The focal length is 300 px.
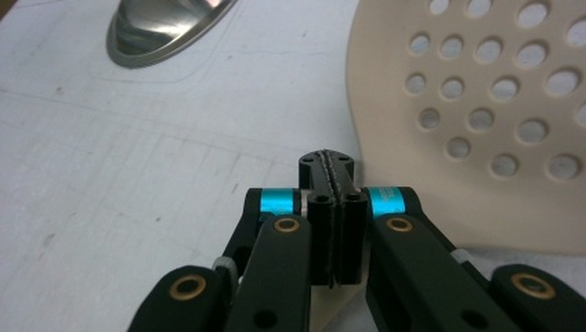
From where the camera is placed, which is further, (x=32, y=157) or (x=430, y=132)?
(x=32, y=157)

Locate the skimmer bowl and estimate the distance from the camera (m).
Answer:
(483, 109), 0.077 m

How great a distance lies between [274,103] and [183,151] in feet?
0.18

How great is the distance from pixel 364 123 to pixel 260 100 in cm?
7.2

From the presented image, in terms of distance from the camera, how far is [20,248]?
7.20 inches

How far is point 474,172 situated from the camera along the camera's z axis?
76 mm

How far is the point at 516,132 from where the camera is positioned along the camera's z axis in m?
0.07

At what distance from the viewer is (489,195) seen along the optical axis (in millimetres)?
73

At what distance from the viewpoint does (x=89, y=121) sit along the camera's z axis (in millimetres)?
212

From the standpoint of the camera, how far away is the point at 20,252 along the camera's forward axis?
0.18m

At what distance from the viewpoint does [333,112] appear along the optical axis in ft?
0.42

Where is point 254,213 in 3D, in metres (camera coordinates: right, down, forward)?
(-0.010, 0.012, 0.077)

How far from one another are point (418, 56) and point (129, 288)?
5.86 inches

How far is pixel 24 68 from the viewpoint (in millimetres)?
311

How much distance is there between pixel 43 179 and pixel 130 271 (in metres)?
0.12

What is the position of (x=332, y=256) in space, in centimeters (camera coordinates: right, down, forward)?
(1.0, 2.3, 7.6)

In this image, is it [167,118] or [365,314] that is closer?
[365,314]

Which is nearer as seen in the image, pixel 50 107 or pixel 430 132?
pixel 430 132
